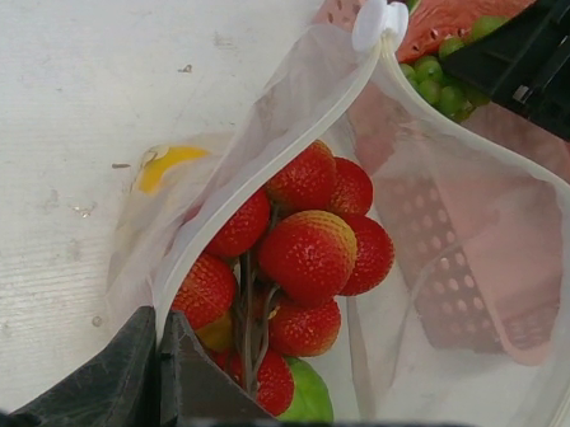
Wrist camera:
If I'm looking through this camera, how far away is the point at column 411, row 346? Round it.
39 centimetres, roughly.
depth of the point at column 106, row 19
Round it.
Looks like 40 centimetres.
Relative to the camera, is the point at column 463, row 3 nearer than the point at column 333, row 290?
no
